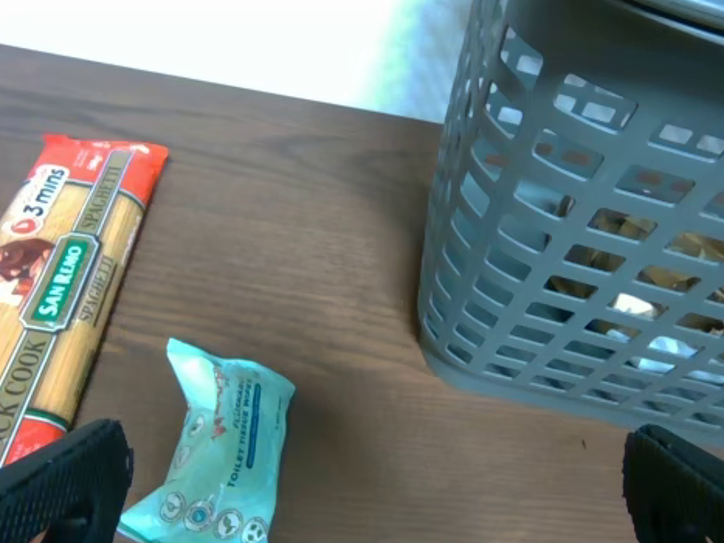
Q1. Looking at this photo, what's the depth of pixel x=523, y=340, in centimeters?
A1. 28.7 centimeters

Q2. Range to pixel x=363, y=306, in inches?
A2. 15.5 inches

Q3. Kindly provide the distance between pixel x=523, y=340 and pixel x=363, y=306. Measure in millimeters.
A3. 141 millimeters

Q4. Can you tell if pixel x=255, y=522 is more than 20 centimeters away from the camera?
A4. yes

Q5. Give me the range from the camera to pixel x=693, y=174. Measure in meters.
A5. 0.182 meters

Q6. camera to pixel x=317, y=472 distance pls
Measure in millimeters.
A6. 305 millimeters

